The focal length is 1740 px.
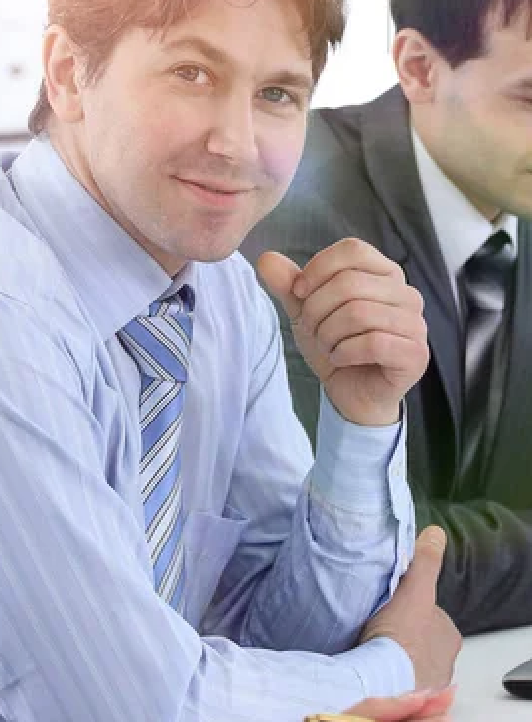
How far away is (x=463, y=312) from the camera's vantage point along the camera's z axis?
241 cm

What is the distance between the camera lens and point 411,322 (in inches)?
65.6

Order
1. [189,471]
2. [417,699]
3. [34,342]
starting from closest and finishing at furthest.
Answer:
[417,699] < [34,342] < [189,471]

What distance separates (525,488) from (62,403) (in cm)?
139

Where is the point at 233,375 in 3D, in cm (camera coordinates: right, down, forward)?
(-3, 2, 176)

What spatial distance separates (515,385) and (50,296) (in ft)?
3.93

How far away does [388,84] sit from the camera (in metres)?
3.18

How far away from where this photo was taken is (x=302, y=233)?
229 centimetres

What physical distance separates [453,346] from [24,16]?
149cm

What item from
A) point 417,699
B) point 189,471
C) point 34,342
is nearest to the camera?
point 417,699

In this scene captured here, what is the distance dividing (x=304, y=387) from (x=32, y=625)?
836 mm

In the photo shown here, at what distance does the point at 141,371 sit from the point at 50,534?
1.00ft

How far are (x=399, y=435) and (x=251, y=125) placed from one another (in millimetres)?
368

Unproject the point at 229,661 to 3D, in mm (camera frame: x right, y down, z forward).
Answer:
(-29, 236, 1367)

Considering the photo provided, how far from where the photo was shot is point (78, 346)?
141 cm

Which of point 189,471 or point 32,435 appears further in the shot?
point 189,471

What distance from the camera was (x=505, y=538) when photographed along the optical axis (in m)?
2.07

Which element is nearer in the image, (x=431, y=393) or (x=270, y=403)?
(x=270, y=403)

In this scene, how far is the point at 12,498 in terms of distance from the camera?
1.29 m

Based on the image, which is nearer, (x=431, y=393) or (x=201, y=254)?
(x=201, y=254)

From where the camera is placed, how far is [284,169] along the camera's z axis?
1608 millimetres

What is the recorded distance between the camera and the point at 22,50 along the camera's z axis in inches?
137

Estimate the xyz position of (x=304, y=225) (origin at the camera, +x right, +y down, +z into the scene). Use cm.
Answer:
(5, -18, 229)
